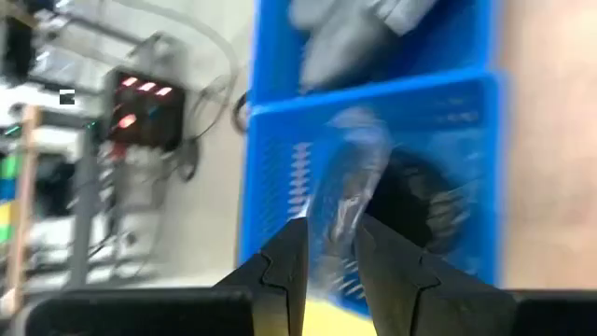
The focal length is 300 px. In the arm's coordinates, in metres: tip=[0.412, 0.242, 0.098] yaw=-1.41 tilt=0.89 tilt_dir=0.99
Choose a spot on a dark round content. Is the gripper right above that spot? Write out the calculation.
Dark round content: at (417, 198)
Spot straight below the gripper: (417, 226)
Gap right in the picture ~ 0.000 m
Gap up in the picture ~ 0.015 m
Picture right, in the arm's axes = (cos(yaw), sin(yaw)) = (cos(-1.41), sin(-1.41)) = (0.160, -0.987)
Picture up, in the arm's axes = (-sin(yaw), cos(yaw)) = (0.987, 0.160)
Move = gap right * picture right + gap up * picture up = 0.000 * (0.160, -0.987) + 0.015 * (0.987, 0.160) = (0.015, 0.002) m
Target = tip + move = (0.412, 0.242) + (0.015, 0.002) = (0.427, 0.244) m
Distance to move = sqrt(0.015**2 + 0.002**2) = 0.015 m
Lined up (within 0.02 m)? 0.015 < 0.02, so yes
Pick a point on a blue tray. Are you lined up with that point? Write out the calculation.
Blue tray: at (275, 177)
Spot straight below the gripper: (417, 226)
Gap right in the picture ~ -0.093 m
Gap up in the picture ~ 0.036 m
Picture right, in the arm's axes = (cos(yaw), sin(yaw)) = (cos(-1.41), sin(-1.41)) = (0.160, -0.987)
Picture up, in the arm's axes = (-sin(yaw), cos(yaw)) = (0.987, 0.160)
Move = gap right * picture right + gap up * picture up = -0.093 * (0.160, -0.987) + 0.036 * (0.987, 0.160) = (0.021, 0.098) m
Target = tip + move = (0.412, 0.242) + (0.021, 0.098) = (0.433, 0.340) m
Distance to move = sqrt(0.021**2 + 0.098**2) = 0.100 m
Lined up (within 0.02 m)? 0.100 >= 0.02, so no
